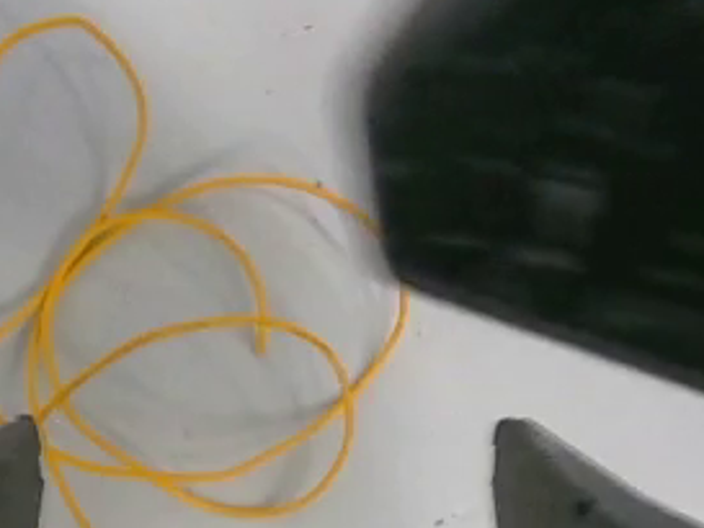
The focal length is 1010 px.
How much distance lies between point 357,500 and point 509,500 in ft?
0.34

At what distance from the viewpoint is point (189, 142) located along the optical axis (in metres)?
0.24

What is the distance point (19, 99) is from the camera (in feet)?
0.77

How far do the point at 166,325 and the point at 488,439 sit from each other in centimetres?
8.5

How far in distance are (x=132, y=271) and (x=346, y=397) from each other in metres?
0.06

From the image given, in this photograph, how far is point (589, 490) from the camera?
115 millimetres

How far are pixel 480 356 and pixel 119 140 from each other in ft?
0.34

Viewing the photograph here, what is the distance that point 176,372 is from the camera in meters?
0.24

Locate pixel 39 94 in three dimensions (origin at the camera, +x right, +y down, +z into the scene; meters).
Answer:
(-0.074, -0.040, 0.235)

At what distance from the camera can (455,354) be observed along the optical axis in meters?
0.25

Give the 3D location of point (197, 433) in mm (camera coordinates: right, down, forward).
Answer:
(-37, 41, 236)

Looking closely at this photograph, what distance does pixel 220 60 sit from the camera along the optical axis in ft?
0.81

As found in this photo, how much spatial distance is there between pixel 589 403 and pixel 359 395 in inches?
2.35

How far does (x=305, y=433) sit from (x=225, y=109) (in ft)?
0.27

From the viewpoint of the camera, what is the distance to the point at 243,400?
0.786 feet

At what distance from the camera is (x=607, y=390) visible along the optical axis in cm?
26.0

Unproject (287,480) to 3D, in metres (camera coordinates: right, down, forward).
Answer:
(-0.016, 0.052, 0.240)

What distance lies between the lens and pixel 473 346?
0.25 metres
